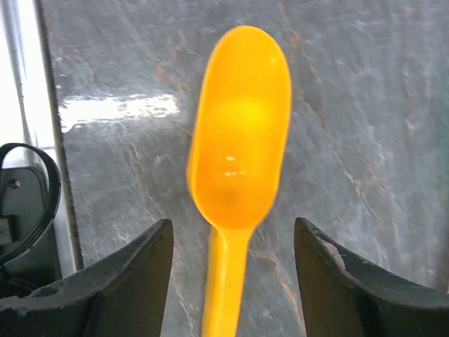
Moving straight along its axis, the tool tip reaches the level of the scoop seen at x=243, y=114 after 3 inches.
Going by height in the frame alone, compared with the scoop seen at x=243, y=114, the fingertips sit lower.
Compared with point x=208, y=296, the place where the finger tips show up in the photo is higher.
